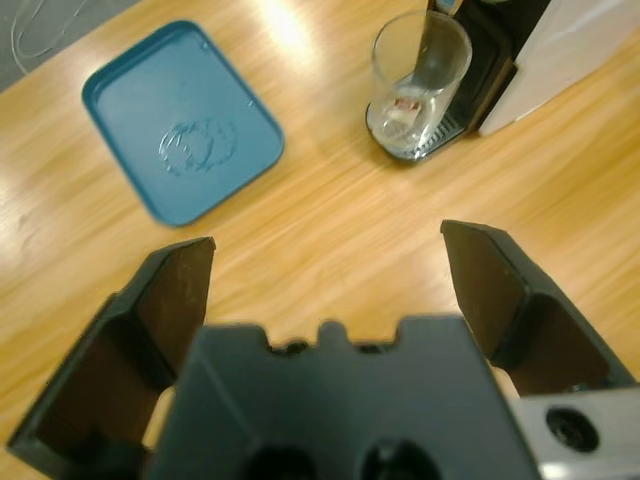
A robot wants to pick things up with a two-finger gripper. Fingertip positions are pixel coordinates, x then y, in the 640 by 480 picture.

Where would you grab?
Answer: [[228, 84], [247, 71]]

